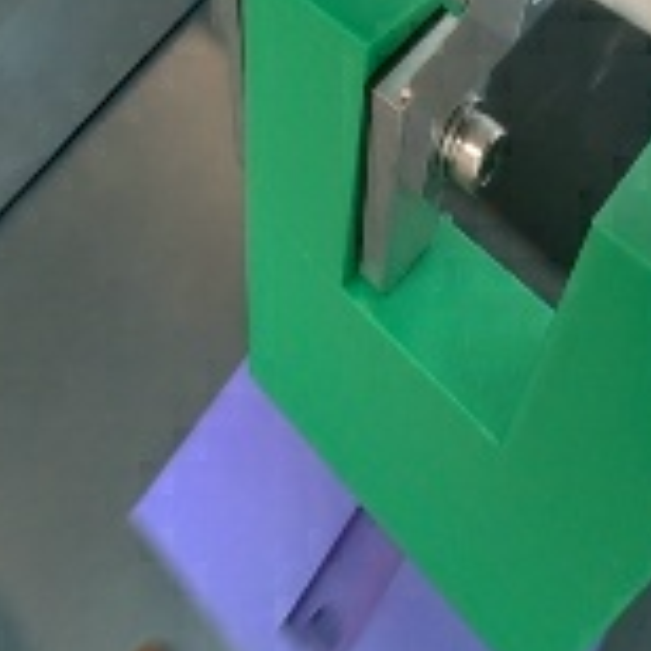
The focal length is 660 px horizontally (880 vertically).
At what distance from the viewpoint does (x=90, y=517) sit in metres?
0.43

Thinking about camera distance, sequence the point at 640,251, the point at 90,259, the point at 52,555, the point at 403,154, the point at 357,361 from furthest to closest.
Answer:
the point at 90,259, the point at 52,555, the point at 357,361, the point at 403,154, the point at 640,251

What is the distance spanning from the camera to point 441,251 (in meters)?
0.15

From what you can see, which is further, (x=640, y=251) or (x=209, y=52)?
(x=209, y=52)

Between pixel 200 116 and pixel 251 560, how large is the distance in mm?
292

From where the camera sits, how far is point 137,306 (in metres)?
0.48

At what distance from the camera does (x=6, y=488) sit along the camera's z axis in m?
0.44

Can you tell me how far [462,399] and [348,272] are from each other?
0.03m

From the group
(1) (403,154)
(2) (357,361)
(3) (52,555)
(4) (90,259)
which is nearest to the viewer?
(1) (403,154)

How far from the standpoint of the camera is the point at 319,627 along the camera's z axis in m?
0.38

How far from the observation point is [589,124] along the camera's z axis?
42.1 cm

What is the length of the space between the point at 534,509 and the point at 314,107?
0.239ft

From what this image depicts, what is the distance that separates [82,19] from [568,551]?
1.703ft

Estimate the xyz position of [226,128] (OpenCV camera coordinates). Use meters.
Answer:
(-0.081, -0.120, 0.535)

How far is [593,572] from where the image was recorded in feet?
0.42

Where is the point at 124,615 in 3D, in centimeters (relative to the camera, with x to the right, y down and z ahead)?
(-12.8, 13.8, 41.3)

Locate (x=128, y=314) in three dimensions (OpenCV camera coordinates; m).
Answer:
(-0.146, -0.006, 0.482)

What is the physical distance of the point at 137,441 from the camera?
17.73 inches

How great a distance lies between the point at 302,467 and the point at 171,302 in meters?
0.16

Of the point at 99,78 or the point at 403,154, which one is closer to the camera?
the point at 403,154

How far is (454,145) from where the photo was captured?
0.12 metres

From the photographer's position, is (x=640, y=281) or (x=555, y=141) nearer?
(x=640, y=281)
